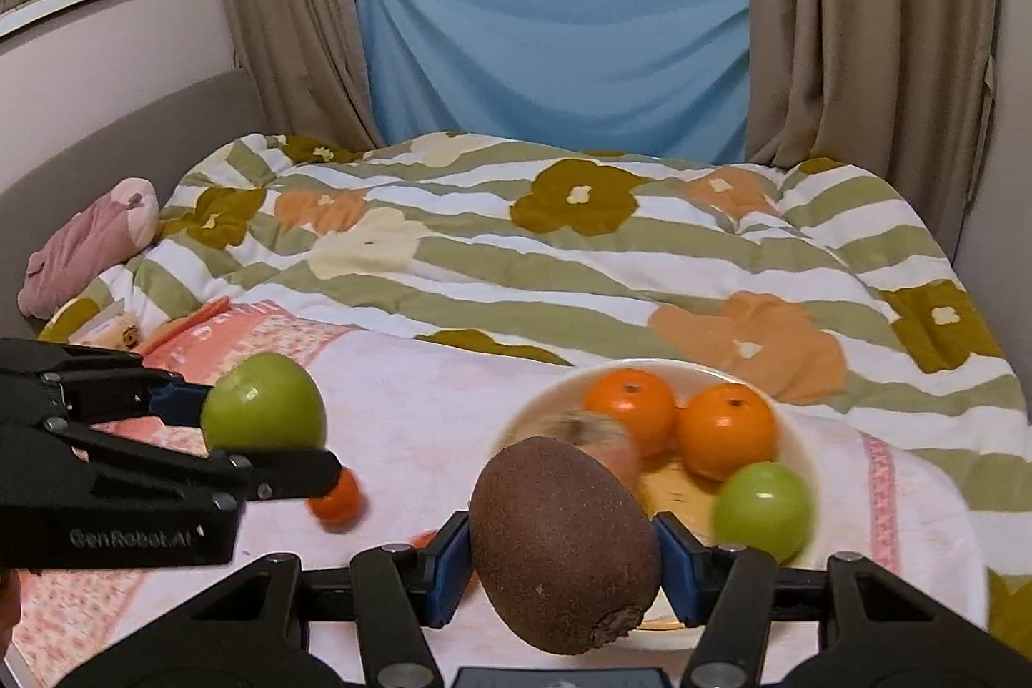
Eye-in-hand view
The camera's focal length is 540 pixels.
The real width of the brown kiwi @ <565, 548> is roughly 4 centimeters.
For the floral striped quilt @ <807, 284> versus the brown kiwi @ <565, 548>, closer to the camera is the brown kiwi.
